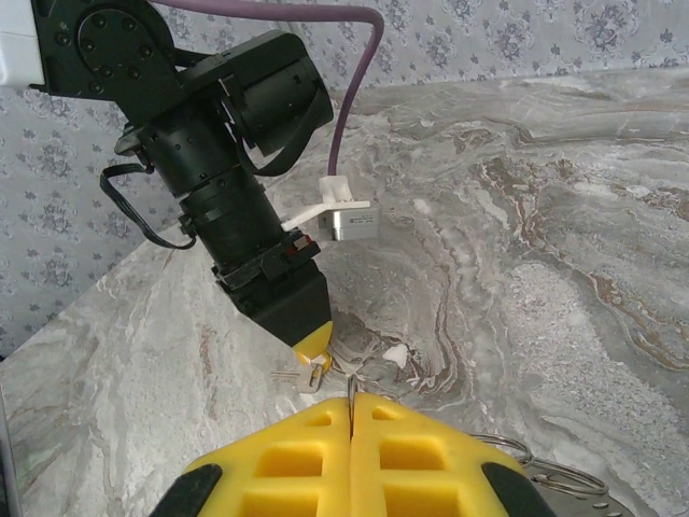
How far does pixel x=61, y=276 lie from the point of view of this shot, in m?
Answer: 0.660 m
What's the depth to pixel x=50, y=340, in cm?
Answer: 57.4 cm
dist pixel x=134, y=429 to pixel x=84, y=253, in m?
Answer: 0.403 m
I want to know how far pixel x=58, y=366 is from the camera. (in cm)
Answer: 51.6 cm
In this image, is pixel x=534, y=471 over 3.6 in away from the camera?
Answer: yes
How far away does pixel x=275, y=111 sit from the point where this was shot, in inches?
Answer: 10.6 in
